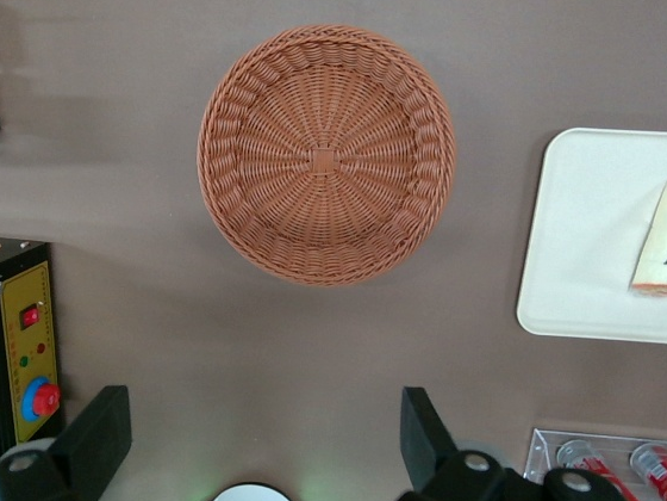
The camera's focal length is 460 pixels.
Question: Is the fingertip distance to the basket seen at (326, 152) shorter than 20 centimetres? True or false?
Answer: False.

